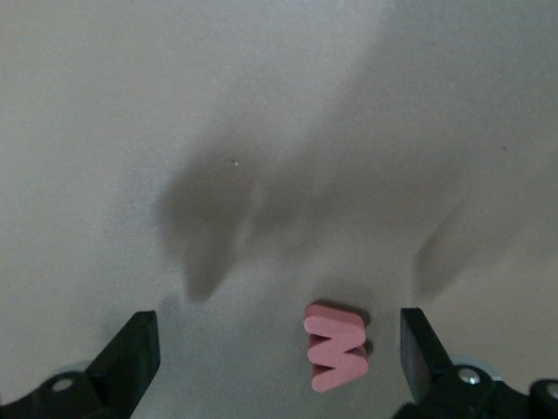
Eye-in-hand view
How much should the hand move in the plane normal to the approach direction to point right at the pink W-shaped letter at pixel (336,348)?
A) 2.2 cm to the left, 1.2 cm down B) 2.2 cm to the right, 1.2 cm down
B

